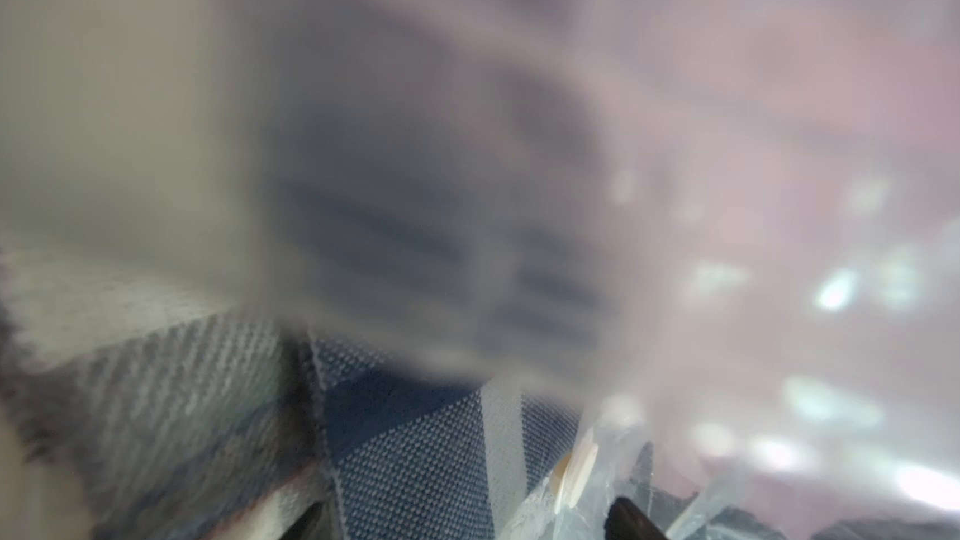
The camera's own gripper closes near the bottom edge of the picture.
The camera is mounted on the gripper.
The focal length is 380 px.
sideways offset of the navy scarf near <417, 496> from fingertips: 2 centimetres to the left
